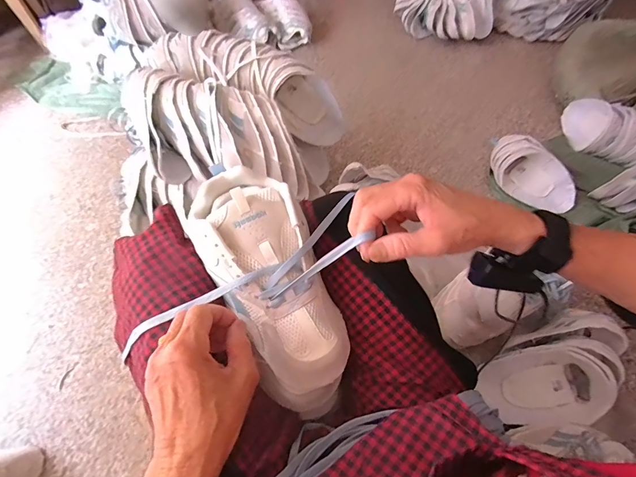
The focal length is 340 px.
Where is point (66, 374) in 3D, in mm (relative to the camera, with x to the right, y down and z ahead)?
(-536, 294, 759)

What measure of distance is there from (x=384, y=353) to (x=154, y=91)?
66.0 centimetres

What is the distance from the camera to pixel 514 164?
3.243 feet

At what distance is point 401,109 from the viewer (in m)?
1.21

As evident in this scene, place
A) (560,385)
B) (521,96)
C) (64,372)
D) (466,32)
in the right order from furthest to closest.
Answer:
1. (466,32)
2. (521,96)
3. (64,372)
4. (560,385)

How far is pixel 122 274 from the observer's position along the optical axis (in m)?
0.38

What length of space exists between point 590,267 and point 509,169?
83.2 centimetres

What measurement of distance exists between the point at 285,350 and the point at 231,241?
12.0cm

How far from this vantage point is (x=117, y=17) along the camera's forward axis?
111.7 centimetres

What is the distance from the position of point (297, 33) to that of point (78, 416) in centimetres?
145.7

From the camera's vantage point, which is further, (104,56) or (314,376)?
(104,56)

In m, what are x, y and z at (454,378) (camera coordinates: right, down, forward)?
(0.147, 0.152, 0.350)

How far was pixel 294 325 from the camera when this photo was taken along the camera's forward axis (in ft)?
1.10

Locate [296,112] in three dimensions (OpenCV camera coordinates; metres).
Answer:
(-0.052, -0.321, 0.904)

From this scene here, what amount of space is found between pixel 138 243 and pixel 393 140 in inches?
36.68

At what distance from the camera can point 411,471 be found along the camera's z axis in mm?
270

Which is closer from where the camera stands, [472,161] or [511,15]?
[472,161]

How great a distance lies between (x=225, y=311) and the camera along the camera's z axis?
317 millimetres

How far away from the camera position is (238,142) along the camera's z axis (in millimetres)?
713

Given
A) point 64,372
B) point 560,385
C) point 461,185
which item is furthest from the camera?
point 461,185

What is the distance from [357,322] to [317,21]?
5.146 feet

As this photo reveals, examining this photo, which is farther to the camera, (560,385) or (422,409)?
(560,385)

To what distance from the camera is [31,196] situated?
108.0cm
